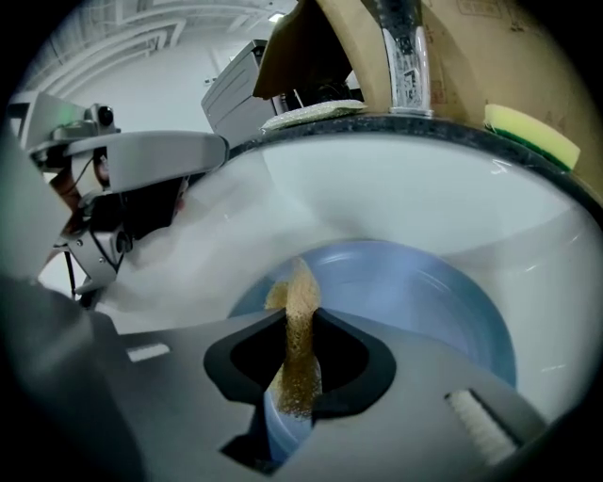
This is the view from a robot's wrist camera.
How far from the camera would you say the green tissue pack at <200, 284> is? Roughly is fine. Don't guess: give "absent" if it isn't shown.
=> absent
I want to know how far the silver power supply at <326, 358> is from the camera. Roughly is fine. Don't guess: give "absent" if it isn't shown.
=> absent
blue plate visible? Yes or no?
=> yes
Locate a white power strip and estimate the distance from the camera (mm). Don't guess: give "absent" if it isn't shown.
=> absent
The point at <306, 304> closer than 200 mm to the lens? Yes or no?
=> yes
